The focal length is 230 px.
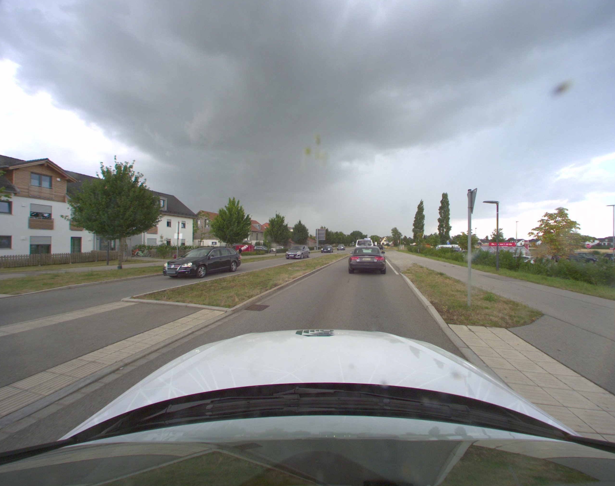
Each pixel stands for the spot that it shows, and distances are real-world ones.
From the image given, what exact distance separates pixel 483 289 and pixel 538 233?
49.6ft

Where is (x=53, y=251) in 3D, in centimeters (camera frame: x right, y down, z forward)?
(-2438, 79, 2276)

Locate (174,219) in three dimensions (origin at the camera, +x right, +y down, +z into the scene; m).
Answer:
(-20.35, -3.56, 35.94)

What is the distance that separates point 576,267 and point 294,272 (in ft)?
48.7

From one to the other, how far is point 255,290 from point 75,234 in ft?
92.1

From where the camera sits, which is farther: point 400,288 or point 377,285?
point 377,285

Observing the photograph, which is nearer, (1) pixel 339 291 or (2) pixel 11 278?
(1) pixel 339 291

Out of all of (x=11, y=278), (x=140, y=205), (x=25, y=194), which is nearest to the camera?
(x=11, y=278)

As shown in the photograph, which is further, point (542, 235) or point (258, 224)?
point (258, 224)

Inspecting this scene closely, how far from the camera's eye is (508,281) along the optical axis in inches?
376

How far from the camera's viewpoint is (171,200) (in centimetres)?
3971

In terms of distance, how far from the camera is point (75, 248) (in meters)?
24.8

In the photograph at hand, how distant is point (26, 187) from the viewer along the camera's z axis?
2098 cm

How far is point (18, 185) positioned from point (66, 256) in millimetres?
7319

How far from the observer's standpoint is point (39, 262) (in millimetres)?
18951

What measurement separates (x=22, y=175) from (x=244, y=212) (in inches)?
742

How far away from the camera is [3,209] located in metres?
19.9

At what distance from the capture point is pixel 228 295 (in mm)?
6729

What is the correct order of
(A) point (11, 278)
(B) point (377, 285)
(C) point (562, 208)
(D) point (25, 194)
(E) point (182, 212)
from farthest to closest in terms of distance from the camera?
(E) point (182, 212) → (D) point (25, 194) → (C) point (562, 208) → (A) point (11, 278) → (B) point (377, 285)

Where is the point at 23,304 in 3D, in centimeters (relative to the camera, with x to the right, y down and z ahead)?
(-764, 162, 640)

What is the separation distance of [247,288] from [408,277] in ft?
20.7

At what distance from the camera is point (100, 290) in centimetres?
807

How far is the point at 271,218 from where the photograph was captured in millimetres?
38106
